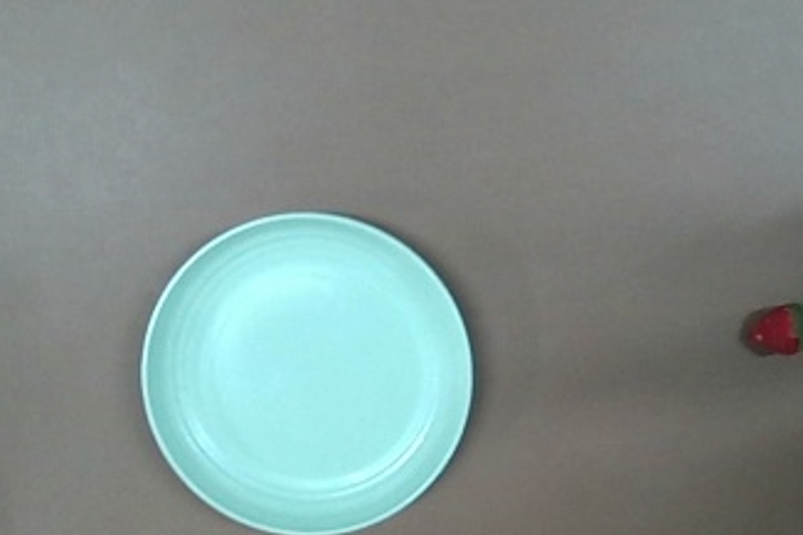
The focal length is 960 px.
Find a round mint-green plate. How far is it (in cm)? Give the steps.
Position in the image: (309, 378)
Edge pixels: (141, 375), (471, 375)
Size in the image = 471 - 141 = 330 px
True size ≈ 19.8 cm
Distance = focal length · true size / size in the image = 960 · 19.8 / 330 = 57.6 cm
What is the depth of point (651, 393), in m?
0.610
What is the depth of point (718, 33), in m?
0.568
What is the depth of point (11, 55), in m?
0.554
